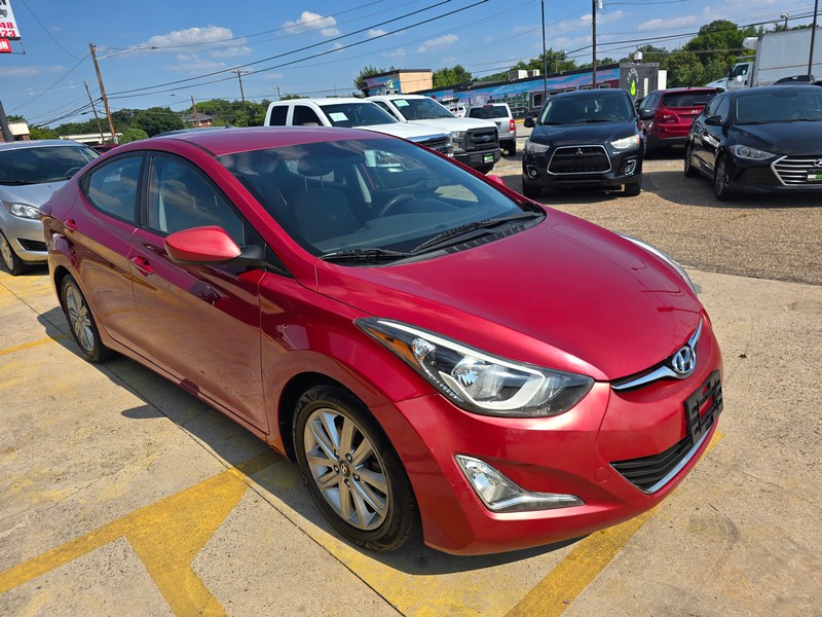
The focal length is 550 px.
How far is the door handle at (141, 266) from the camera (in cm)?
261.4
